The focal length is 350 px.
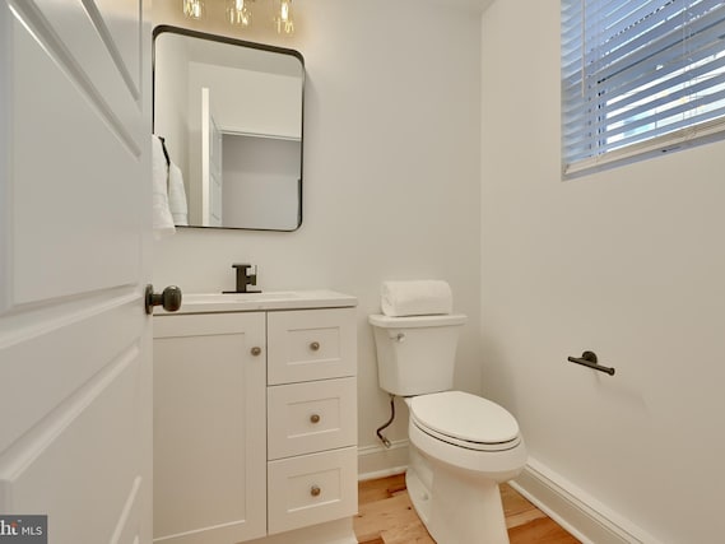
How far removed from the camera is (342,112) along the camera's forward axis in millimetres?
1668

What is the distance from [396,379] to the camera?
155 cm

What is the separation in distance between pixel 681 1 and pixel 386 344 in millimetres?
1535

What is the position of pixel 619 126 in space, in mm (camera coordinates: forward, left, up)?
(1256, -923, 520)

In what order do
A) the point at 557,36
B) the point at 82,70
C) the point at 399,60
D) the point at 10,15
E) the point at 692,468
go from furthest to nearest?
the point at 399,60, the point at 557,36, the point at 692,468, the point at 82,70, the point at 10,15

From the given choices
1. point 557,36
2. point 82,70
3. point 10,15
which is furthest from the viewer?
point 557,36

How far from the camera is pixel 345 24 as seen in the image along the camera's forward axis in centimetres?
166

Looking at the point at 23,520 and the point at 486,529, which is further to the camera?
the point at 486,529

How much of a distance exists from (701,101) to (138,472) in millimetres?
1701

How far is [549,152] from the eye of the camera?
4.87 feet

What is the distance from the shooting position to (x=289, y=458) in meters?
1.21

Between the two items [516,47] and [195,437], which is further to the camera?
[516,47]

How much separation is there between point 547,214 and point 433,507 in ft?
4.08

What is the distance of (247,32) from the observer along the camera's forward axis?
5.03ft

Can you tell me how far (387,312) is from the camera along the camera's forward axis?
1.62 metres

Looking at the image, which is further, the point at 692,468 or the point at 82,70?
the point at 692,468

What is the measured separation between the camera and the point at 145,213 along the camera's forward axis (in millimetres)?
725

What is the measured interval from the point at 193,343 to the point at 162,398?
7.3 inches

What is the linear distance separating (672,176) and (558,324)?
65 centimetres

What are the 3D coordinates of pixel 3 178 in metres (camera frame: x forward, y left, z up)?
(0.27, 0.27, 0.07)

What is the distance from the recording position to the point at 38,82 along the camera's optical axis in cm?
32

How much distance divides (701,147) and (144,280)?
1473mm

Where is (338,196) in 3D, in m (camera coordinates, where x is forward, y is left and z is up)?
(1.67, 0.11, 0.35)
